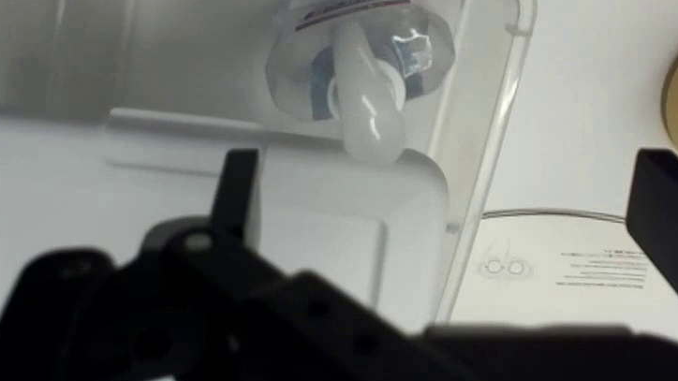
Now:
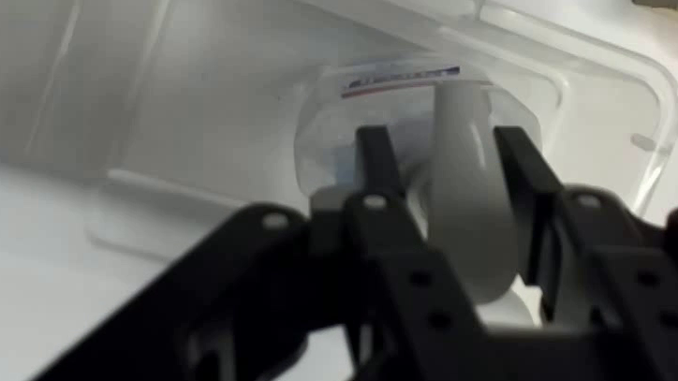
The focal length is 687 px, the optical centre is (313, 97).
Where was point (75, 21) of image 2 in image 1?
out of view
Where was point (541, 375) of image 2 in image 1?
on the gripper
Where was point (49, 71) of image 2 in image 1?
[53, 35]
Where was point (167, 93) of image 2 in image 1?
[153, 38]
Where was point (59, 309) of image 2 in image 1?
[94, 215]
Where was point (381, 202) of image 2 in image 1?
on the gripper
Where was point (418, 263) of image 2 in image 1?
on the gripper
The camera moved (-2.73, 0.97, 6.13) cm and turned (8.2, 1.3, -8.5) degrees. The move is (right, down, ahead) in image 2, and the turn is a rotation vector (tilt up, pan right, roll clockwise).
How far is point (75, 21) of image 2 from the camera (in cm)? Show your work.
In image 1: out of view, so can't triangulate
Depth by eye ≈ 30.7 cm
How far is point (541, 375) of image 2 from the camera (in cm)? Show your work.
In image 1: it moves with the camera, so can't triangulate
Depth by eye ≈ 8.8 cm
